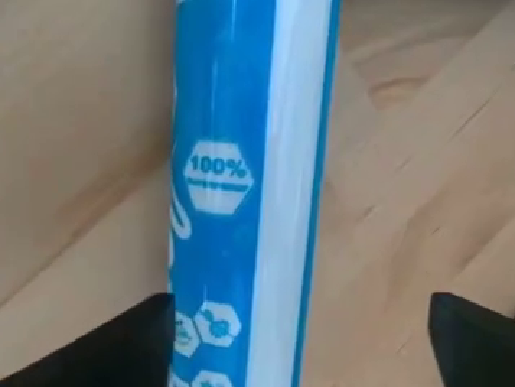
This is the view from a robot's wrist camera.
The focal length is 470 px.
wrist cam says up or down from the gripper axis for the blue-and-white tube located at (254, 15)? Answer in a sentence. To aim directly at the blue-and-white tube located at (254, 15), the end effector must shift, in its own camera frame, up.
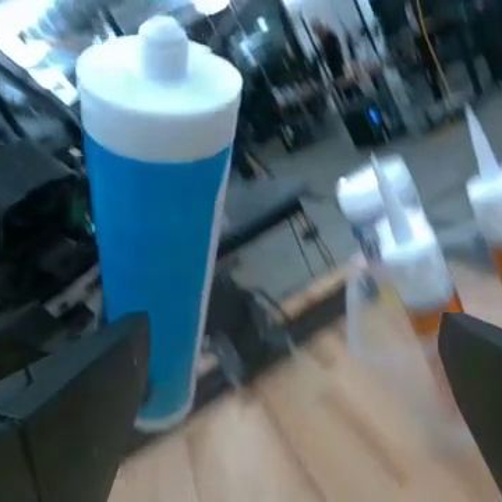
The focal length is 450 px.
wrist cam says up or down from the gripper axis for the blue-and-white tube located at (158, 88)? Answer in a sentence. To aim directly at the blue-and-white tube located at (158, 88), the end effector must shift, in its own camera frame, up.
